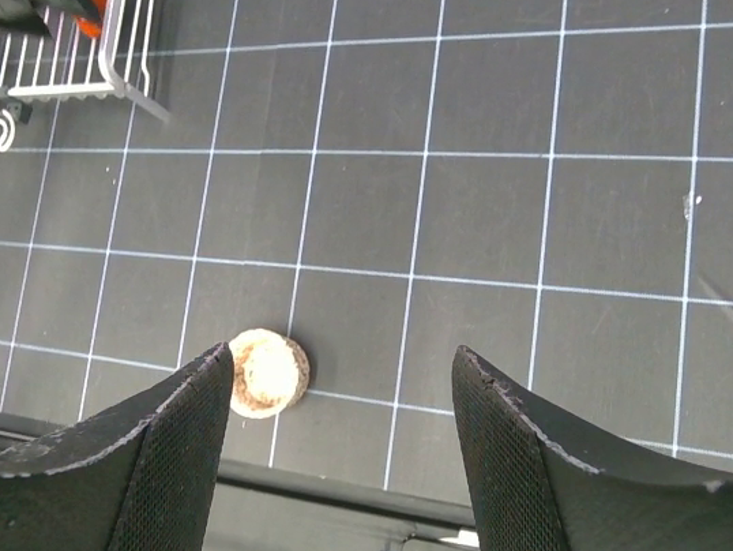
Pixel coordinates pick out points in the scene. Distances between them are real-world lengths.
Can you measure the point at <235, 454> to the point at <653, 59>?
~485 millimeters
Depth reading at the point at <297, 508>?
About 448 millimeters.
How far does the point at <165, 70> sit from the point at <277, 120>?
Straight line: 149 millimeters.
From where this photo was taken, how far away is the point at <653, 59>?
Approximately 435 millimeters.
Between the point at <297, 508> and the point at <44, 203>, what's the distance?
About 424 millimeters.
